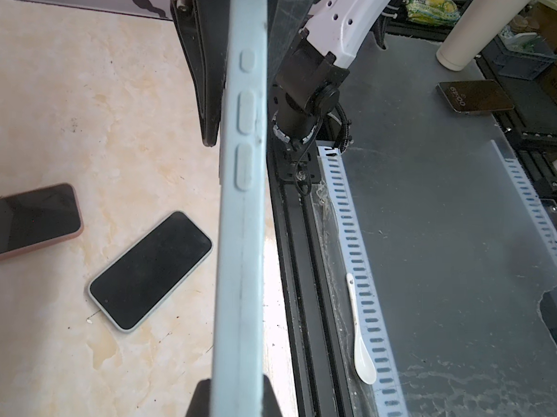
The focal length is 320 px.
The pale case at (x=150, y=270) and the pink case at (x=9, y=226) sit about 17.5 cm from each other.
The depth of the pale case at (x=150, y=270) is 36.7 cm.
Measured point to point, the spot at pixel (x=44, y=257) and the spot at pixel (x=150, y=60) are 36.1 cm apart.
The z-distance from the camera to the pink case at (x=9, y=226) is 33.4 cm.
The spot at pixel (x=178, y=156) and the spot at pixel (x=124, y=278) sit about 19.1 cm from each other.
